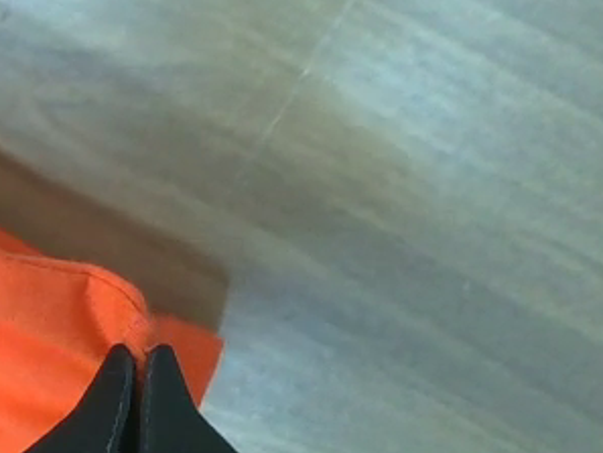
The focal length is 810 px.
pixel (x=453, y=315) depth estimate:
0.22 m
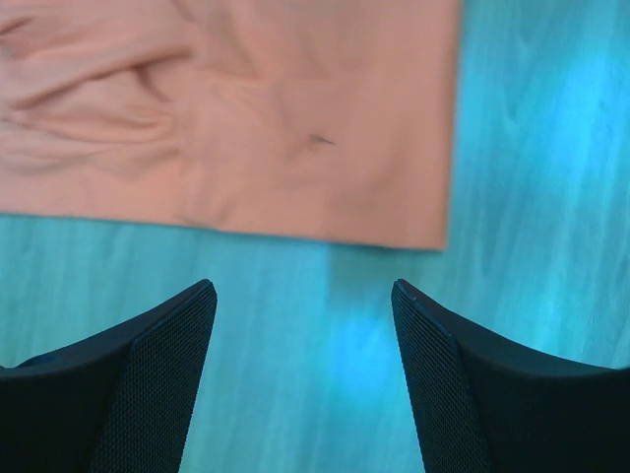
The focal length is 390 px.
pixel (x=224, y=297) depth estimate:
0.29 m
